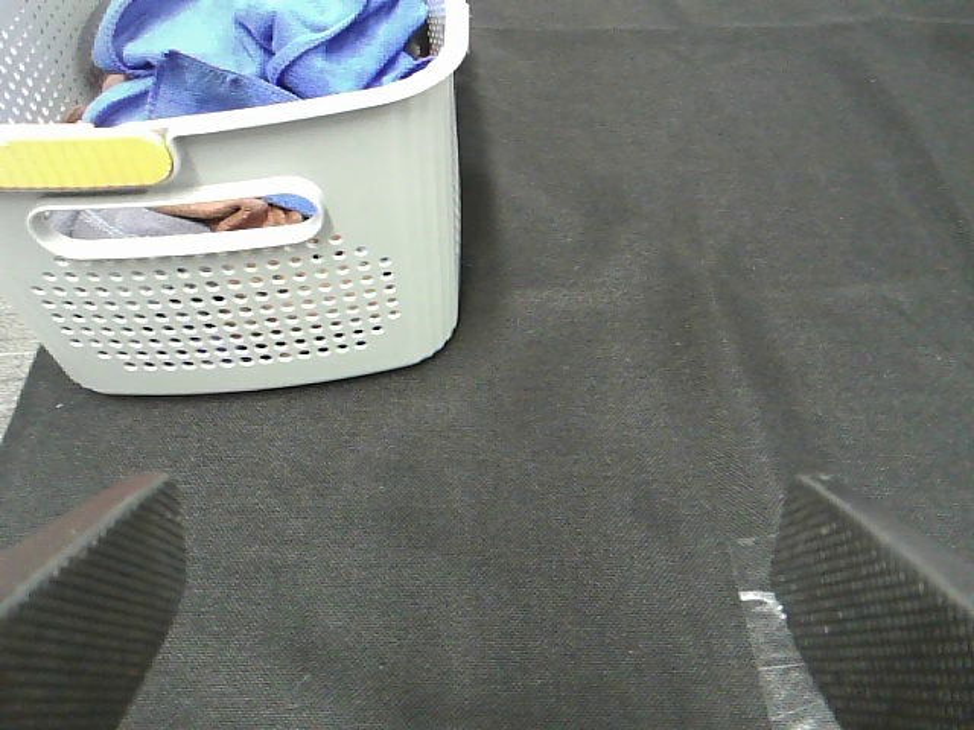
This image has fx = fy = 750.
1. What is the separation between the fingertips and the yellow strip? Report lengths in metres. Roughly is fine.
0.24 m in a straight line.
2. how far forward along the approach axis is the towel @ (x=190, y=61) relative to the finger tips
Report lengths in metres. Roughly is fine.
0.37 m in the pointing direction.
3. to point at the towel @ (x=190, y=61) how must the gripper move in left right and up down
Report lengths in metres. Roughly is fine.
Shift 0.16 m left and 0.06 m up.
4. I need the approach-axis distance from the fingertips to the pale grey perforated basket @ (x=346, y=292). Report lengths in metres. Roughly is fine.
Something like 0.26 m.
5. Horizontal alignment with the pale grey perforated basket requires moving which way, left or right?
Pretty sure it's left.
